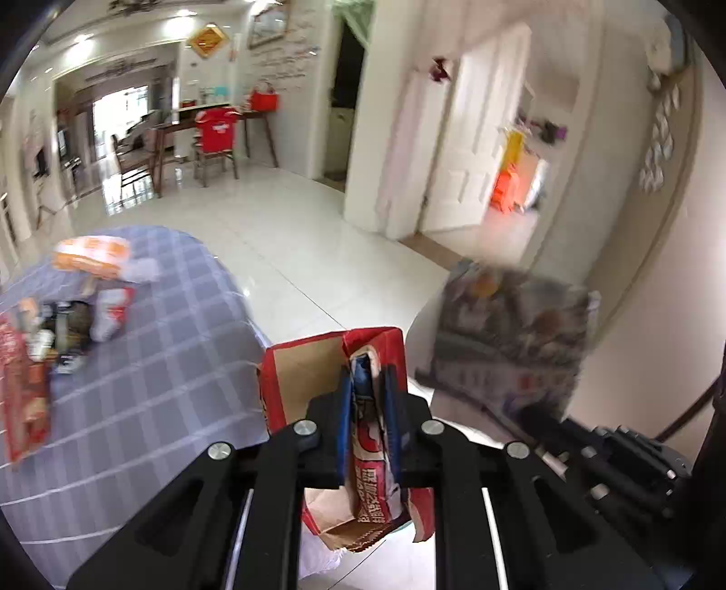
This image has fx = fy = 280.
does the camera sit more than 1m from point (287, 167)
Yes or no?
=> yes
How far does the camera sit from point (282, 167) (meters)?
=> around 2.81m
Work out whether point (571, 262) or point (359, 459) is the more distant one.
=> point (571, 262)
Do you think point (505, 219) or point (372, 323) is closer to the camera?
=> point (372, 323)
